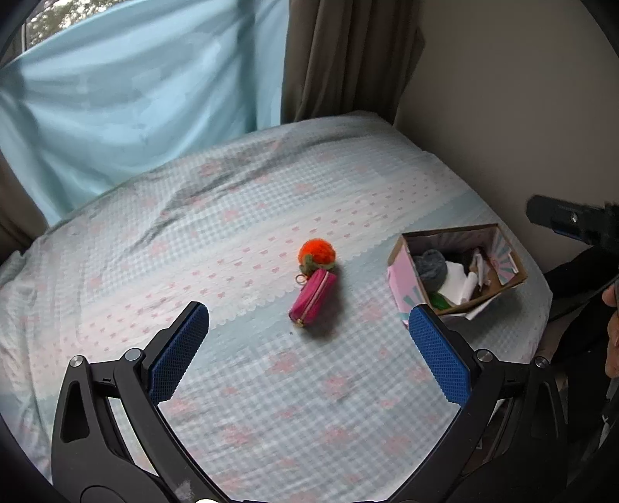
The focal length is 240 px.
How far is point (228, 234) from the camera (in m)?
0.506
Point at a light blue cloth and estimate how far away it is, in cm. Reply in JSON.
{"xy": [135, 97], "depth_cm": 51.6}
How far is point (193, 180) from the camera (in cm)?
55.1
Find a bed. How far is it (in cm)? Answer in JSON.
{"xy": [270, 387], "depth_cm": 34.6}
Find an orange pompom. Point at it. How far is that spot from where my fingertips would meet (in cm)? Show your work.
Where the fingertips would meet: pixel (308, 302), depth ≈ 13.1 cm
Orange pompom: pixel (316, 252), depth ≈ 44.5 cm
Forward = object depth − fingertip depth = 44.5 − 13.1 = 31.4 cm
Right of the fingertips ≈ 1.4 cm
Down from the fingertips ≈ -1.4 cm
Distance = √(forward² + right² + down²) = √(31.4² + 1.4² + (-1.4)²) = 31.5 cm
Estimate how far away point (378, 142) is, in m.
0.765
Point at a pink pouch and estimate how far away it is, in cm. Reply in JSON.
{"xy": [312, 299], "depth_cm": 38.8}
